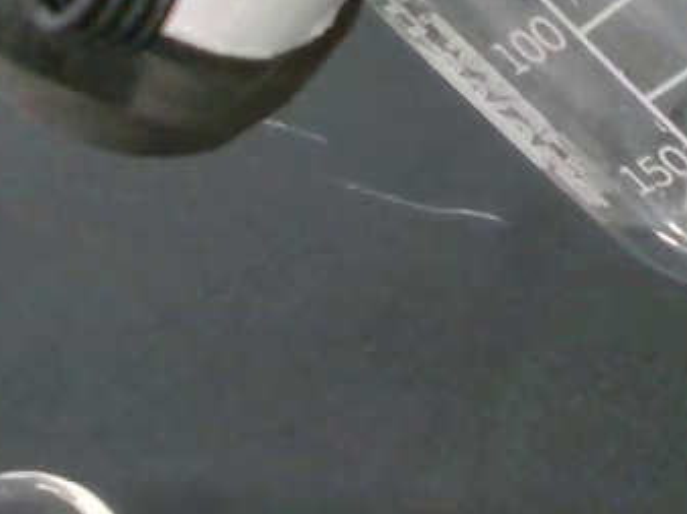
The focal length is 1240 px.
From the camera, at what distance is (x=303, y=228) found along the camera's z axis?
0.38 m

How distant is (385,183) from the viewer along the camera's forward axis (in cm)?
37.3

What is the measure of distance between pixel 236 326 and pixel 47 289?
0.281 feet

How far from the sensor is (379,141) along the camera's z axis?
0.39 meters

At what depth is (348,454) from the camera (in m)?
0.31

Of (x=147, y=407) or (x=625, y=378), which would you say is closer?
(x=625, y=378)

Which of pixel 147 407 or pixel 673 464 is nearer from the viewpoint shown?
pixel 673 464

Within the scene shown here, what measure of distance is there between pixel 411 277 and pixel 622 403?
0.256 ft

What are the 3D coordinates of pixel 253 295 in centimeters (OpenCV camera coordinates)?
(-2.7, 1.1, 36.5)

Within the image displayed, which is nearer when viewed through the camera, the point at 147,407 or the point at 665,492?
the point at 665,492

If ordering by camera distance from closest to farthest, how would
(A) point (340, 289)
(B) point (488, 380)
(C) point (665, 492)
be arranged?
(C) point (665, 492) < (B) point (488, 380) < (A) point (340, 289)

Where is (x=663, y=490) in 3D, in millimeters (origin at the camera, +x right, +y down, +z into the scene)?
(69, 50, 265)

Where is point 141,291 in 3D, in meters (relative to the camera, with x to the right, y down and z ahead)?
(-0.063, 0.011, 0.389)

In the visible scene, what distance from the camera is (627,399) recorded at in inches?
11.23

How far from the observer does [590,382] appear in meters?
0.29

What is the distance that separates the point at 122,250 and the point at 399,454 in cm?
14.5

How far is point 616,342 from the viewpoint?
0.974ft

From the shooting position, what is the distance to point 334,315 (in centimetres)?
34.5

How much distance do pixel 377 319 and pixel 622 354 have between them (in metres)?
0.07

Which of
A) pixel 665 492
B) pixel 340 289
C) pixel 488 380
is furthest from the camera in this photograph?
pixel 340 289

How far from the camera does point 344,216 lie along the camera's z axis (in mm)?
372

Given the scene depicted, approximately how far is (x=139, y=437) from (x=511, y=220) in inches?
4.71

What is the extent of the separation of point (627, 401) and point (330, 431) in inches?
3.01
